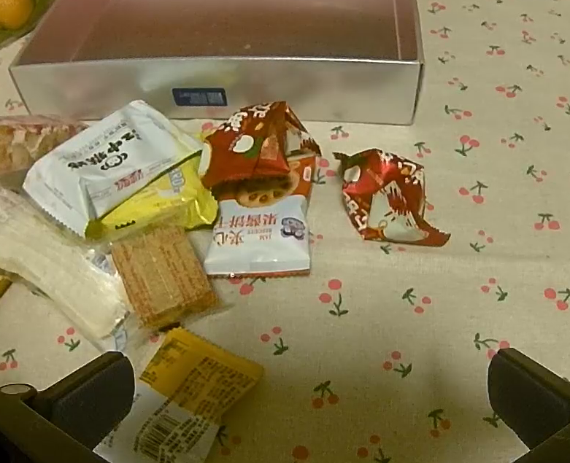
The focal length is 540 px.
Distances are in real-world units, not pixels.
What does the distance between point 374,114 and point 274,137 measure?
7.8 cm

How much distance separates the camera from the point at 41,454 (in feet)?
0.227

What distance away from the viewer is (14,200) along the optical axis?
25.7cm

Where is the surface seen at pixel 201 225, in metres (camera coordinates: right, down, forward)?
(-0.042, -0.003, 0.271)

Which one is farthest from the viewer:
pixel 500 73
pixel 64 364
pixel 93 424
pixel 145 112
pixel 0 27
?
pixel 0 27

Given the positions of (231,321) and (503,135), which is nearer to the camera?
(231,321)

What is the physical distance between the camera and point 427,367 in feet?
0.726

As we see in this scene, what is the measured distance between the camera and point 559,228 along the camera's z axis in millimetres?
263

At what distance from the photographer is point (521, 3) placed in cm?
39.8

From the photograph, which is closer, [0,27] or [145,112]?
[145,112]

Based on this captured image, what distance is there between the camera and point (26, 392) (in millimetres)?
92

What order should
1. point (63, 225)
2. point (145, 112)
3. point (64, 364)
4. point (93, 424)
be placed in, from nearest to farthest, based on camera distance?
point (93, 424), point (64, 364), point (63, 225), point (145, 112)

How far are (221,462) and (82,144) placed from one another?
17.3 cm

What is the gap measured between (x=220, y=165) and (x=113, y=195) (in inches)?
2.14

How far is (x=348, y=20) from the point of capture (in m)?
0.377

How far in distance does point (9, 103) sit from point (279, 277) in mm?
247

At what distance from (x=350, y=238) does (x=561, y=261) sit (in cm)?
10.9

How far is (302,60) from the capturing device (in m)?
0.278

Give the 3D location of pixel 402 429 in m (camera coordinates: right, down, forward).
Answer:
(0.047, 0.080, 0.205)

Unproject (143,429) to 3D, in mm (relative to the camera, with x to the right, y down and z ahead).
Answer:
(-56, 77, 198)

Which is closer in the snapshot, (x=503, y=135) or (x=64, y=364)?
(x=64, y=364)

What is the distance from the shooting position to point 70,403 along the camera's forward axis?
99 millimetres

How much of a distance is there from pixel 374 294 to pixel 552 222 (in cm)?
10.8
